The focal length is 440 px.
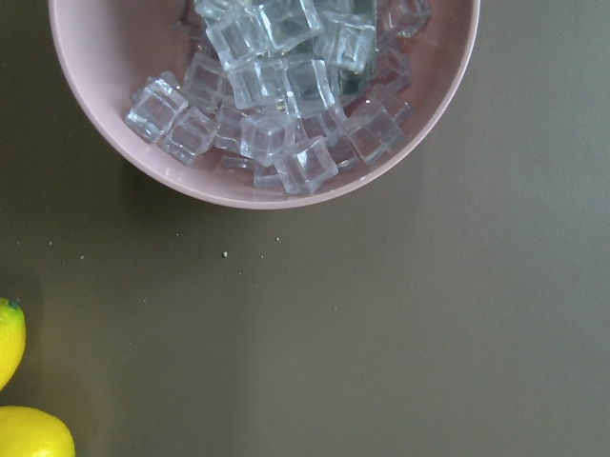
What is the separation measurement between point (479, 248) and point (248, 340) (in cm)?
17.2

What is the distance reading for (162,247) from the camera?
305 millimetres

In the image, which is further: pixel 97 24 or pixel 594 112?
pixel 594 112

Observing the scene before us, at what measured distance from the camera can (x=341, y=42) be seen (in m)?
0.214

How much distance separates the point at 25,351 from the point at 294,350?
189mm

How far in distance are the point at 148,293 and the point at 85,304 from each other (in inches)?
1.75

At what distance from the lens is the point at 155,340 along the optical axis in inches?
12.07

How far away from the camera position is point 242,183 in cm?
25.6

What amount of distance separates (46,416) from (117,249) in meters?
0.116

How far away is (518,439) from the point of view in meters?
0.307

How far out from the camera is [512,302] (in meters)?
0.305

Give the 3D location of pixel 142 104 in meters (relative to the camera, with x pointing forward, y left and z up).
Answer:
(0.232, 0.086, 0.065)

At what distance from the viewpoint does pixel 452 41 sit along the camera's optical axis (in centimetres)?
21.9

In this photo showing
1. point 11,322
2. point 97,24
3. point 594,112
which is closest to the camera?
point 97,24

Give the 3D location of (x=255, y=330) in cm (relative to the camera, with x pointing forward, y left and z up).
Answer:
(30.6, 3.5, -7.2)

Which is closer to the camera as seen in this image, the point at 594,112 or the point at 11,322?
the point at 11,322

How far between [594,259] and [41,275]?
0.383 m

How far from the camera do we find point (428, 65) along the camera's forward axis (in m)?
0.243

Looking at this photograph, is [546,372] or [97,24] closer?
[97,24]

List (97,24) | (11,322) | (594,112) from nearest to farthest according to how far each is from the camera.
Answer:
(97,24), (11,322), (594,112)

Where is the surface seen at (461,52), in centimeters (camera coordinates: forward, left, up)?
(20.5, -7.2, 8.1)

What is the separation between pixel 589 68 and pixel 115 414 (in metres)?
0.406

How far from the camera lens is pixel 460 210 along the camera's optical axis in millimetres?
303
